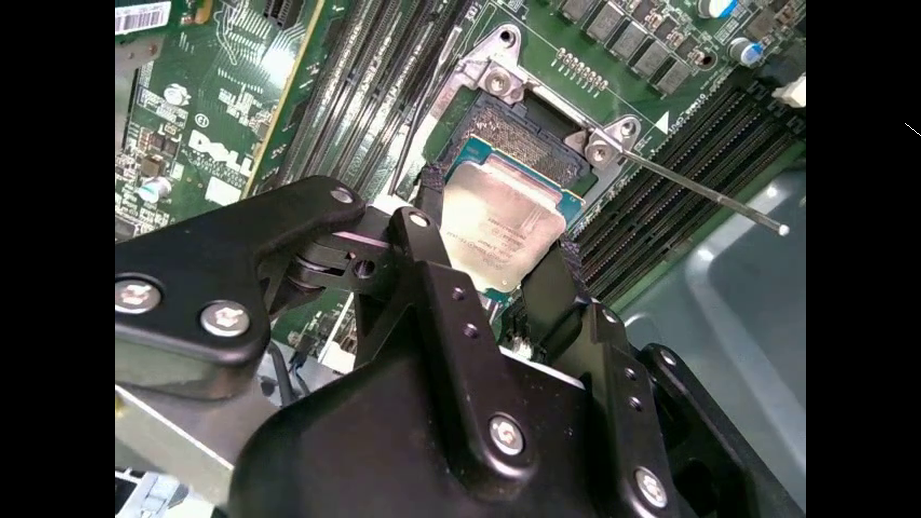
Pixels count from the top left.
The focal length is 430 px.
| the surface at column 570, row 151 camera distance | 6.4 inches |
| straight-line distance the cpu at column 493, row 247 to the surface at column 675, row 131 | 3.2 inches |
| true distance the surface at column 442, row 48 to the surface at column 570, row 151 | 2.4 inches |
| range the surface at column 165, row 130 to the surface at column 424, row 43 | 4.3 inches |
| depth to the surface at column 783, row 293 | 5.8 inches |
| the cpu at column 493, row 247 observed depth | 5.9 inches |
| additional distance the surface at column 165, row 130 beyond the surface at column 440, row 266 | 3.1 inches |
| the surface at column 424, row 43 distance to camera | 5.7 inches |
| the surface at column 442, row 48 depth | 5.7 inches |
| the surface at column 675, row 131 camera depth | 6.3 inches |
